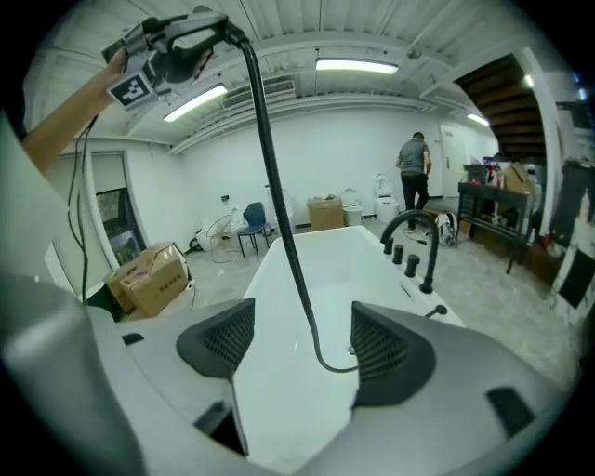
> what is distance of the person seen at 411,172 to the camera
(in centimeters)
~165.3cm
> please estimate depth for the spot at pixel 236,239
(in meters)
~2.565m
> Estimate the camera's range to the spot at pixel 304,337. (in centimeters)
~72.6cm
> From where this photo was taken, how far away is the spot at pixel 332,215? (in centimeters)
~221.7cm
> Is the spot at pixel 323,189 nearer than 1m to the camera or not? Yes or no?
no
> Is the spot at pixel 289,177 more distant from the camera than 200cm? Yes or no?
yes
